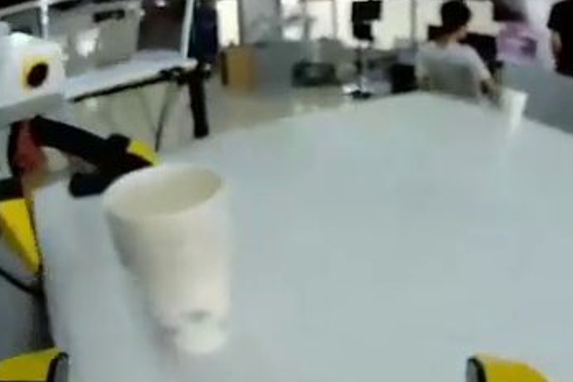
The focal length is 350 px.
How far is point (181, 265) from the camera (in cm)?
17.9
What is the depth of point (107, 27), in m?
4.599
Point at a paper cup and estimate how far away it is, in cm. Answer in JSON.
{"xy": [175, 247], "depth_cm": 17.3}
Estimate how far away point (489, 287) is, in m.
0.256
